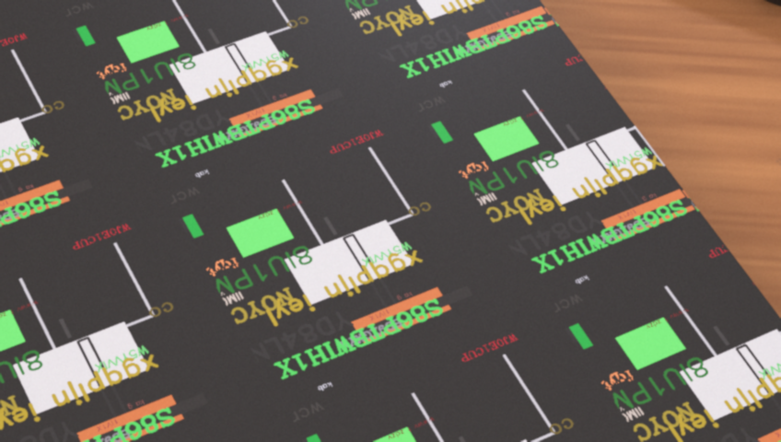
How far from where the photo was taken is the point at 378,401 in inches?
15.65

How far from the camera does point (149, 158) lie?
0.434 m

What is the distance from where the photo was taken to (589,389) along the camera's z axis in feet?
1.317

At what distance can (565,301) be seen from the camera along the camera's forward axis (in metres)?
0.415

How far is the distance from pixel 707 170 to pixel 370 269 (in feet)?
0.300

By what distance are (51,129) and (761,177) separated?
16.7 centimetres

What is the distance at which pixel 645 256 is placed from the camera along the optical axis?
1.388 ft

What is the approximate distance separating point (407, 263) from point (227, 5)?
87 millimetres

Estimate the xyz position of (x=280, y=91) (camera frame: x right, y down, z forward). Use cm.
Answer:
(-2.6, -3.0, 44.7)

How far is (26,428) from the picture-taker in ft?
1.280

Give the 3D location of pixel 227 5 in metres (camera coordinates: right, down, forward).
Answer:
(-0.039, -0.052, 0.463)

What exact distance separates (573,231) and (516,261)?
16mm

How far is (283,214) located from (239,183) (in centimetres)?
1.3

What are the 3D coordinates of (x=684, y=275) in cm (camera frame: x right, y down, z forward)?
(6.4, 1.2, 42.0)

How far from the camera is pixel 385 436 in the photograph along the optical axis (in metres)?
0.393

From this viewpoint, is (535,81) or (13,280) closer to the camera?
(13,280)

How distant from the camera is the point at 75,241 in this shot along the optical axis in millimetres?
419

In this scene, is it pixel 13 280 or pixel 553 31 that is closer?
pixel 13 280

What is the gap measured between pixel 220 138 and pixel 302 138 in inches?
0.74

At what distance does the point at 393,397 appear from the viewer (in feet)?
1.307

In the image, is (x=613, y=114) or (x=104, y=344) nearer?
(x=104, y=344)
